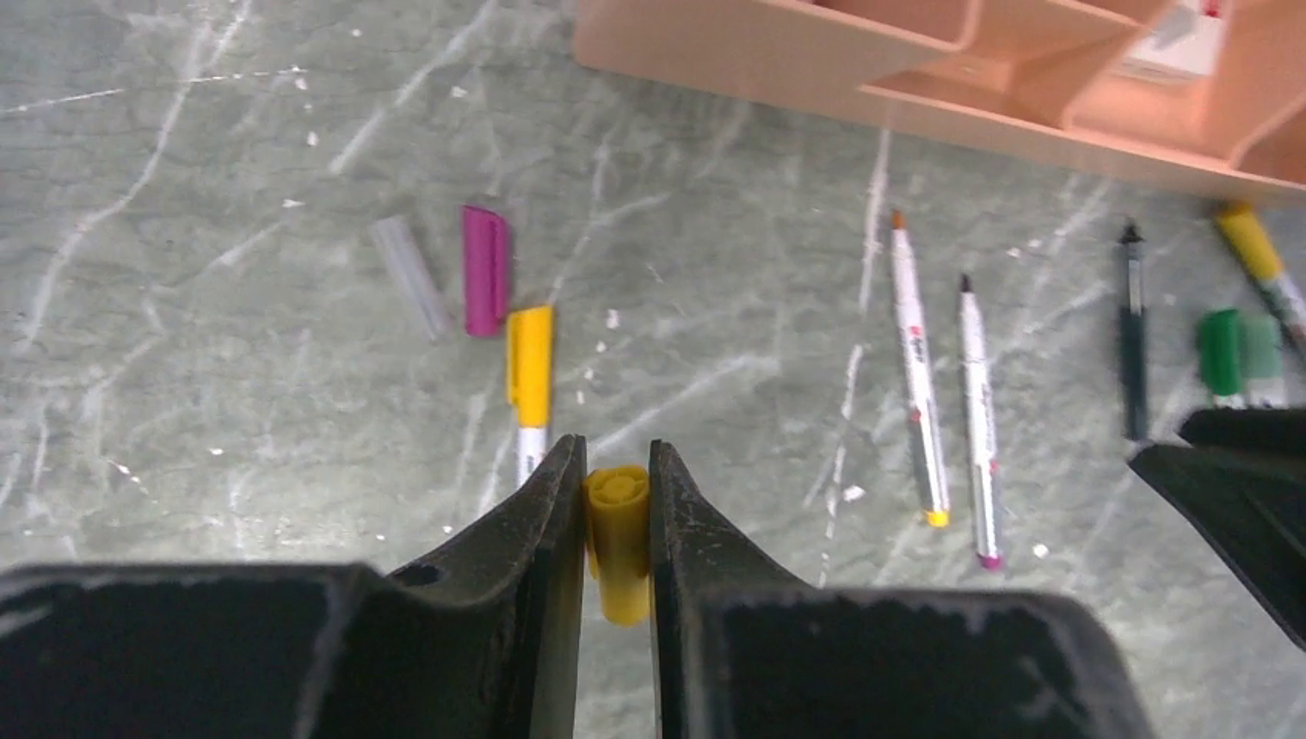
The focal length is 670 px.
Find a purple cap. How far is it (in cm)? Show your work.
Position in the image: (482, 222)
Edge pixels: (485, 209), (488, 334)
Apparent size = sqrt((488 - 485)^2 + (334 - 209)^2) = 125 px
Physical size ≈ 4.0 cm
Depth = focal length * physical size / apparent size = 670 * 4.0 / 125 = 21.4 cm
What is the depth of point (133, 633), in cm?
3.2
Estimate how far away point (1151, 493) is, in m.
0.328
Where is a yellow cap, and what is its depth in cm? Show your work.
Position in the image: (529, 322)
Edge pixels: (526, 425), (530, 308)
Apparent size = sqrt((530 - 526)^2 + (425 - 308)^2) = 117 px
Physical size ≈ 4.0 cm
Depth = focal length * physical size / apparent size = 670 * 4.0 / 117 = 22.9 cm
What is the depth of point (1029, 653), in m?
0.032
